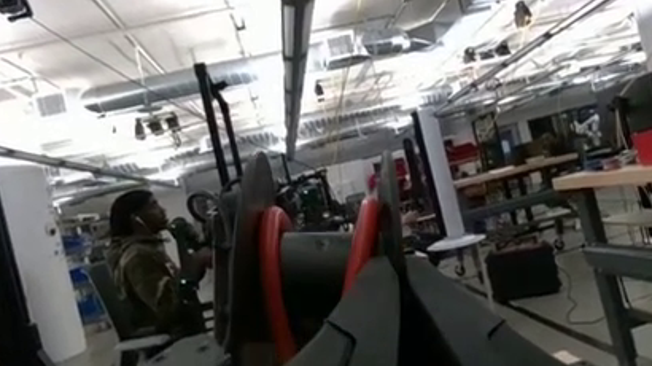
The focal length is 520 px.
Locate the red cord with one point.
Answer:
(269, 282)

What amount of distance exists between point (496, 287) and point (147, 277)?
2538mm

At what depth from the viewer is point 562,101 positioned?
542.0 cm

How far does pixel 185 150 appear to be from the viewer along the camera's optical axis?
561.0 centimetres

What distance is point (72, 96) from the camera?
5079mm

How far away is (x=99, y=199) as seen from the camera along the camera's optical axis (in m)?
5.669

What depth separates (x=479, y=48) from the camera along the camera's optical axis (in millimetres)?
5491

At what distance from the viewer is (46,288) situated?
5.018 metres

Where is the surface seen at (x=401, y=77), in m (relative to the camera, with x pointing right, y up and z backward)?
(0.819, 1.137, -5.509)

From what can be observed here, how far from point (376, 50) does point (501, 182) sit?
1.856m

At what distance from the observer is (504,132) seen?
211.50 inches

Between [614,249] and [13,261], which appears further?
[614,249]

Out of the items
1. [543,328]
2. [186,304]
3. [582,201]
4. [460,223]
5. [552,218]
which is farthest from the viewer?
[552,218]

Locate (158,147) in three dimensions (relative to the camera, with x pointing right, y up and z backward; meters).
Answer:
(-1.787, 0.383, -5.585)

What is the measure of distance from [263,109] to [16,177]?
249.3 centimetres

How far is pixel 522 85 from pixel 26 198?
17.087ft

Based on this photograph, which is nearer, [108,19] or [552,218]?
[108,19]

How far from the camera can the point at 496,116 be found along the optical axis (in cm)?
540.4
